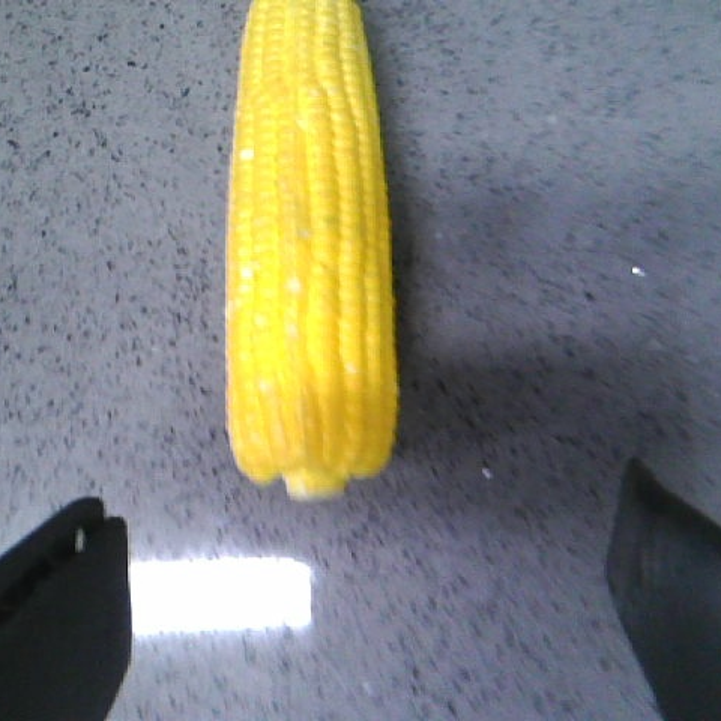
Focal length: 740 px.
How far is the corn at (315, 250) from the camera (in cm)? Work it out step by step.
True size ≈ 4.9 cm
Opposite edges: (226, 250), (391, 250)
Size in pixels = 391 - 226 = 165 px
Distance from the camera = focal length * true size / size in pixels = 740 * 4.9 / 165 = 22.0 cm
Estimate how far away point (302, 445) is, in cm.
20.3
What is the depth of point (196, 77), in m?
0.263
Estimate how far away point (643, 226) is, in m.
0.258
